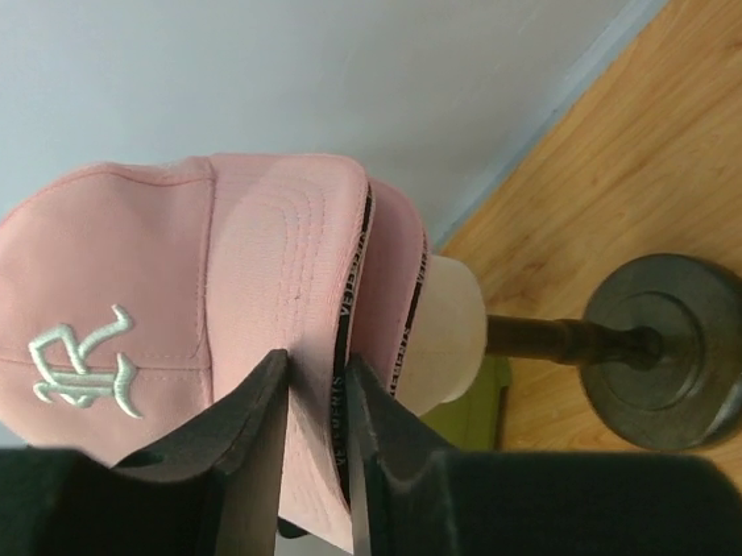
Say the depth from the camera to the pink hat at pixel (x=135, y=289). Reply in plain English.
Looks like 19.0 cm.
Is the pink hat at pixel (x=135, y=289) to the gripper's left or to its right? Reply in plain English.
Left.
